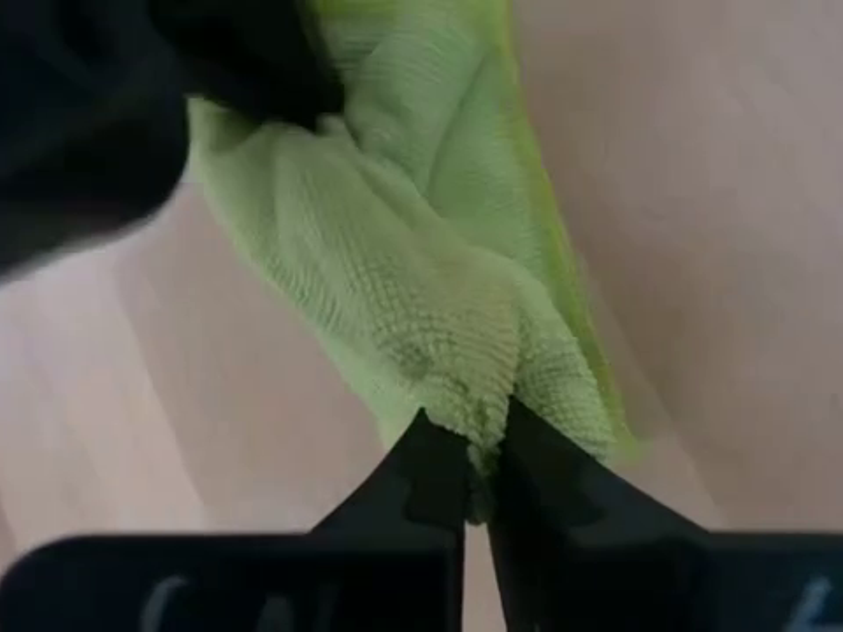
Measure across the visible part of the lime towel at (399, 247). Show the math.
Physical span ≈ 7.2 cm
Edge pixels: (274, 284), (555, 203)
Span in the image = √((555 − 274)² + (284 − 203)²) = 292 px
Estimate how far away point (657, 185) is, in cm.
13.6
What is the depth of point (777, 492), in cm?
12.9
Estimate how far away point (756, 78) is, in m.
0.127
